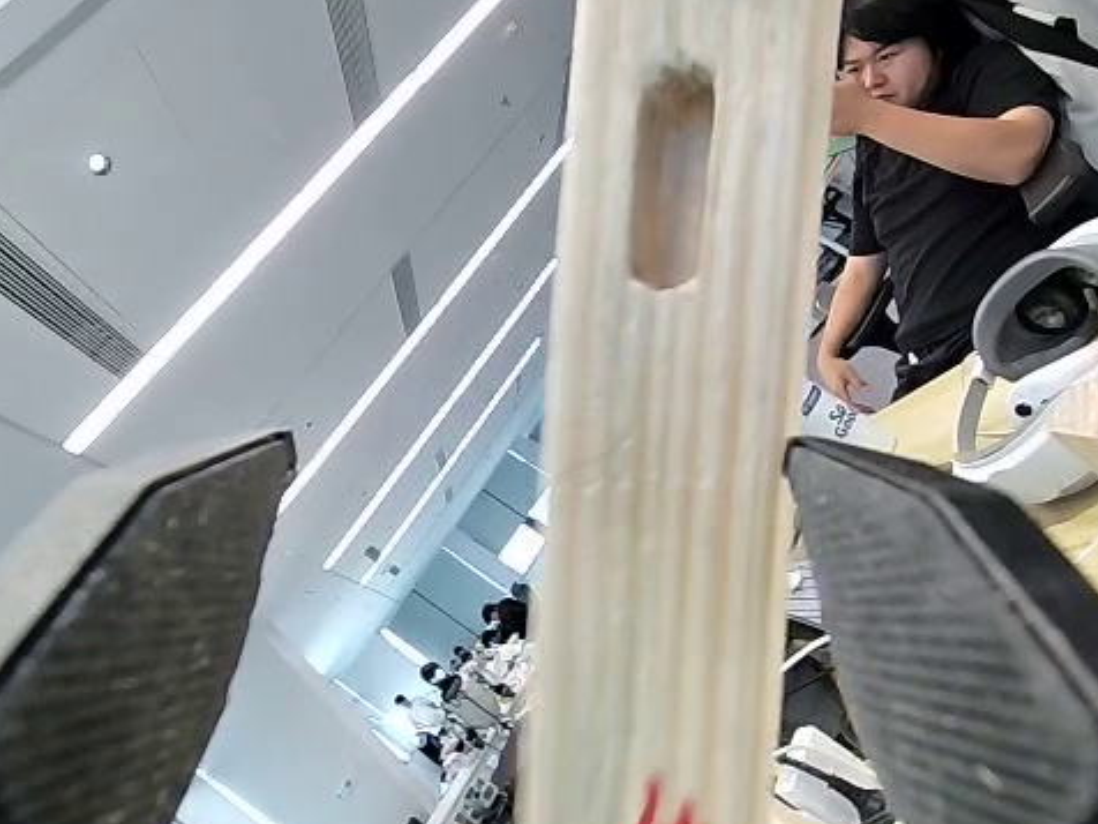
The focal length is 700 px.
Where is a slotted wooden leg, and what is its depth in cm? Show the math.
Pixel: (695, 439)
Edge pixels: (548, 410), (784, 431)
Apparent span = sqrt((784 - 548)**2 + (431 - 410)**2) = 237 px
True span ~ 3.5 cm
Distance = focal length * true span / apparent span = 700 * 3.5 / 237 = 10.3 cm
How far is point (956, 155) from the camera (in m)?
1.15
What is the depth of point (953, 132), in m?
1.14
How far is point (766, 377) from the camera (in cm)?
10.3
